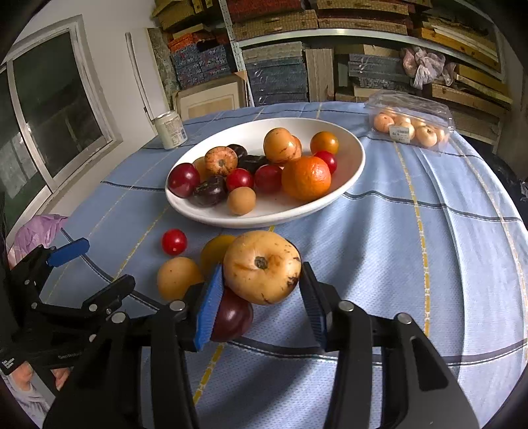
**Could you tell me whether the tan round fruit @ (261, 262) would fit into a gap 0.9 inches wide?
(a) No (b) Yes**
a

**Hey, how wide's the dark maroon fruit @ (211, 191)?
(a) 1.6 inches (b) 0.7 inches**
a

**The tan round fruit @ (261, 262) or the white bowl: which one is farther away from the camera?
(a) the tan round fruit (b) the white bowl**
b

